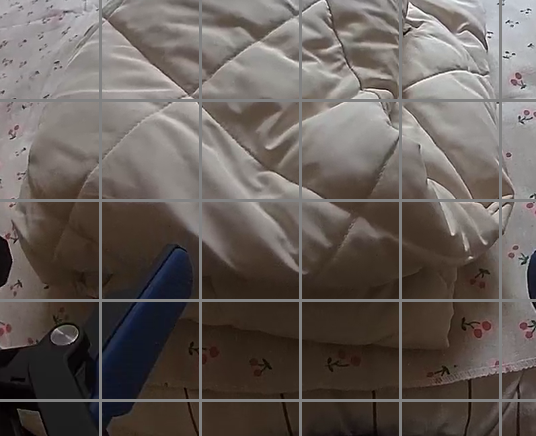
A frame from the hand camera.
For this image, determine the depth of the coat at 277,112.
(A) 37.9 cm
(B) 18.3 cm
(B) 18.3 cm
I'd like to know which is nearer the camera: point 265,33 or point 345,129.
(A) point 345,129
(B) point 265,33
(A) point 345,129
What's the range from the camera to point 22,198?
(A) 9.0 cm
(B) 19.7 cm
(B) 19.7 cm
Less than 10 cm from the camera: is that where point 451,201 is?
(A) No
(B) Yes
(A) No
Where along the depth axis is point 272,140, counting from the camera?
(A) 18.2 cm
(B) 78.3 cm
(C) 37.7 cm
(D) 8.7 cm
(A) 18.2 cm
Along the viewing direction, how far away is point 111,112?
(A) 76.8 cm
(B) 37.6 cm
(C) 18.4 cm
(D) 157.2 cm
(C) 18.4 cm
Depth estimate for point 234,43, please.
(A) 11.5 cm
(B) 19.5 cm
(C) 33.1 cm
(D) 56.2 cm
(B) 19.5 cm
